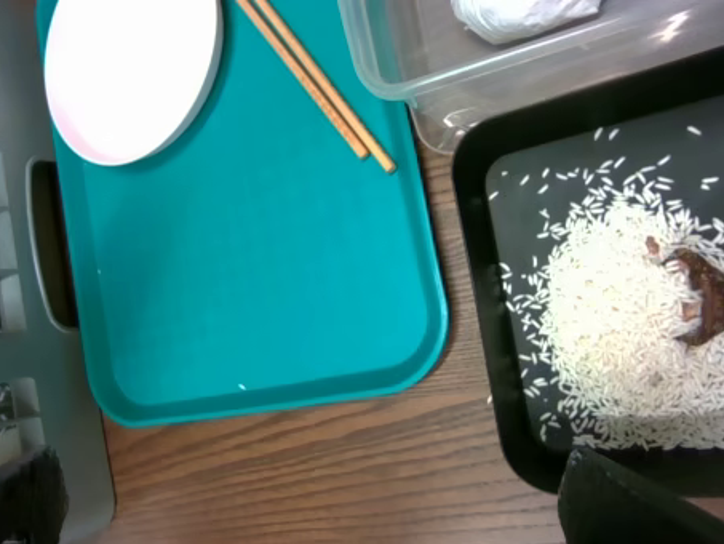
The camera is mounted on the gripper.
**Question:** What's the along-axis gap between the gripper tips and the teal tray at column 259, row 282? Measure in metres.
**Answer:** Around 0.27 metres to go.

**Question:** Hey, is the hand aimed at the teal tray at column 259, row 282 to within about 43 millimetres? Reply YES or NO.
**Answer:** NO

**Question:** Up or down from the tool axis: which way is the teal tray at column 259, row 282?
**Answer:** You'd move down.

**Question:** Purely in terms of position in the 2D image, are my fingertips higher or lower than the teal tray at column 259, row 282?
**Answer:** The fingertips are lower in the 2D image.

